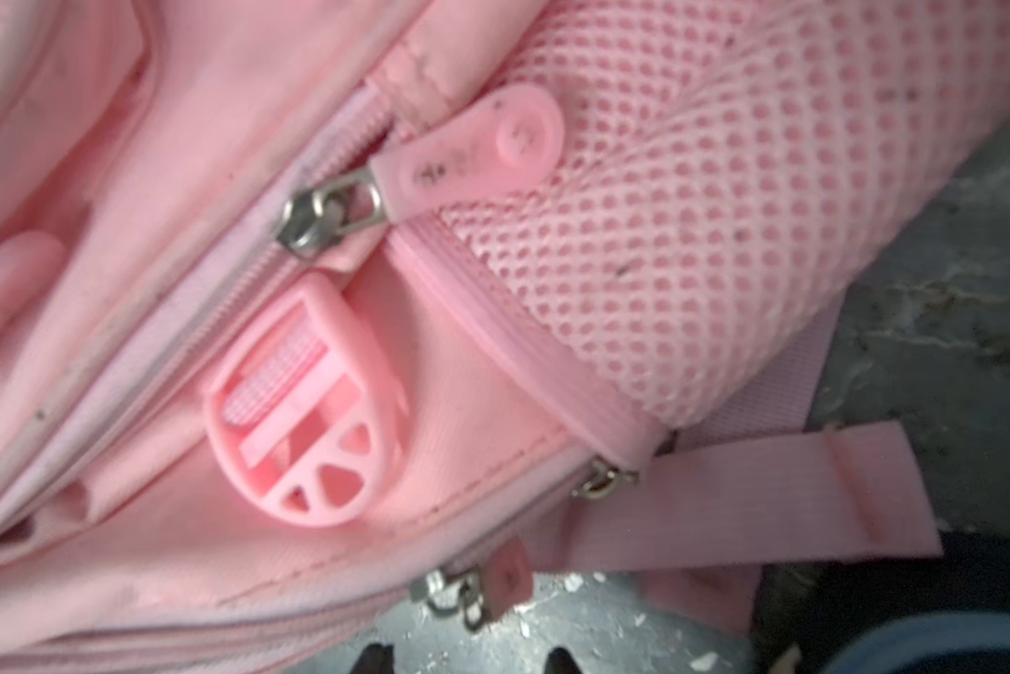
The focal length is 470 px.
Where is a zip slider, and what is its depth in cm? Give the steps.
Pixel: (493, 151)
Opposite edges: (293, 252), (562, 114)
Size in the image = sqrt((562 - 293)^2 + (252 - 114)^2) = 302 px
True size: about 4.6 cm
Distance = focal length * true size / size in the image = 470 * 4.6 / 302 = 7.2 cm
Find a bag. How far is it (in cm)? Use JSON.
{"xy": [197, 407], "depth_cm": 8.8}
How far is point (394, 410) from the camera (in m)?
0.079
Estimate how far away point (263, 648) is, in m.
0.086
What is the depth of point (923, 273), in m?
0.104
